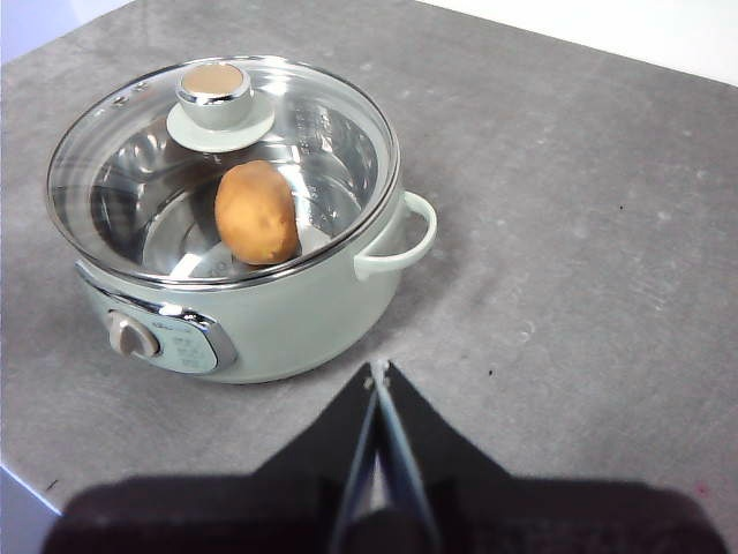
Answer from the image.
Compute the depth difference, the potato near column 256, row 214 minus the pot near column 288, row 313. Give it in cm.
5.7

Compute the depth difference, the spot at pixel column 76, row 88 minus the spot at pixel column 501, row 267. Give it in cm.
19.7

Compute the depth difference, the spot at pixel column 686, row 80 minus the spot at pixel column 249, row 130. Give it in cm.
32.1

Compute the depth difference, the spot at pixel column 393, row 121 minus the spot at pixel column 575, row 442. Give it in cm.
24.4

